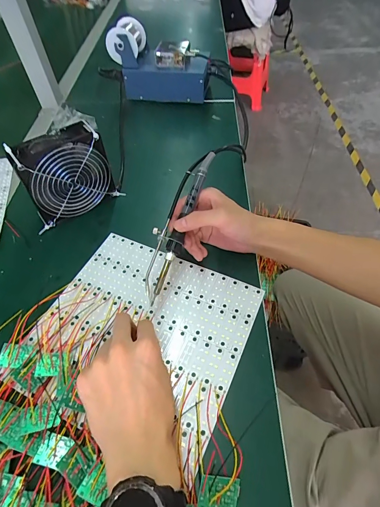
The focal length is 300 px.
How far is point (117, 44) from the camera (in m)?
0.59
